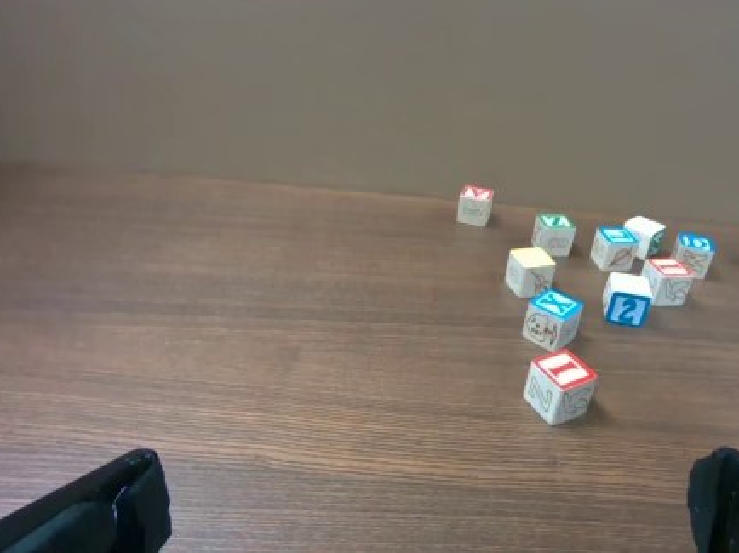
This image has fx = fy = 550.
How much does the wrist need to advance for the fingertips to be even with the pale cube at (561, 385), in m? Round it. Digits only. 0.19
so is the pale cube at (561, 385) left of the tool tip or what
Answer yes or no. no
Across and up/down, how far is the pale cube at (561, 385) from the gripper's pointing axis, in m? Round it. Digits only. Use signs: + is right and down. 0.07, 0.12
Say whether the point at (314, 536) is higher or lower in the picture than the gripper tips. lower
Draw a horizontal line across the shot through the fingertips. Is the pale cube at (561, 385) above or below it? above
